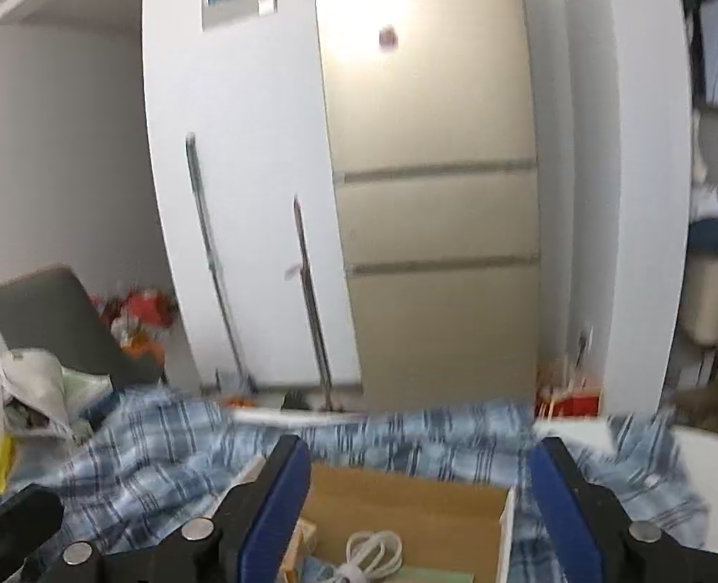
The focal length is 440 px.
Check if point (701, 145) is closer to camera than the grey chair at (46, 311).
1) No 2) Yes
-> 1
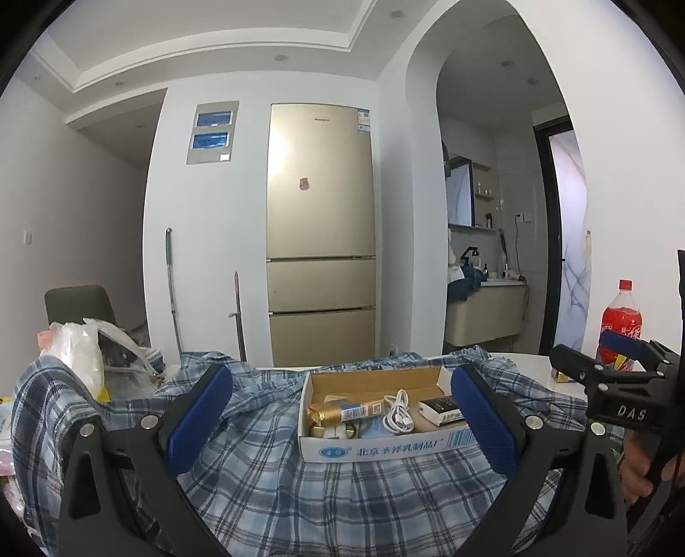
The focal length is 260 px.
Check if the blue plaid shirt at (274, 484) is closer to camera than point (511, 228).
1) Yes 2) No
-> 1
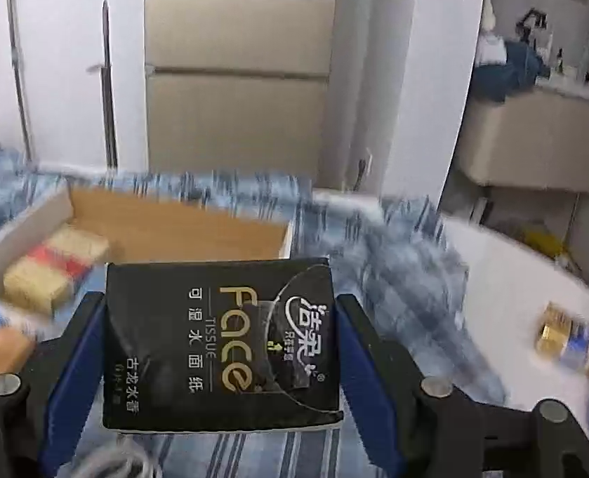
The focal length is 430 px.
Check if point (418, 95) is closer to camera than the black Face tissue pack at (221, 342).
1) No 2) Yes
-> 1
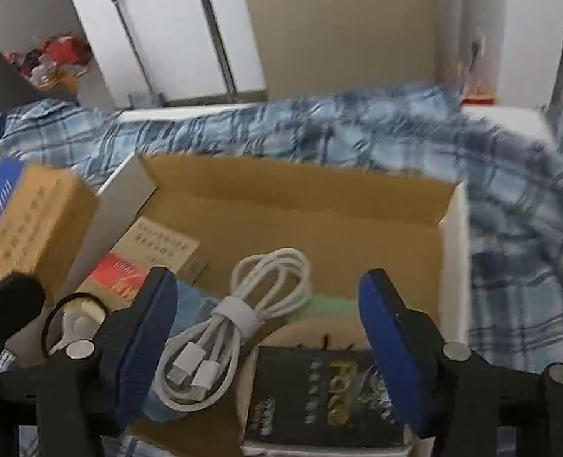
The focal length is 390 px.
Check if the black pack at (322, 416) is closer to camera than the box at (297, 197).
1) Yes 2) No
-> 1
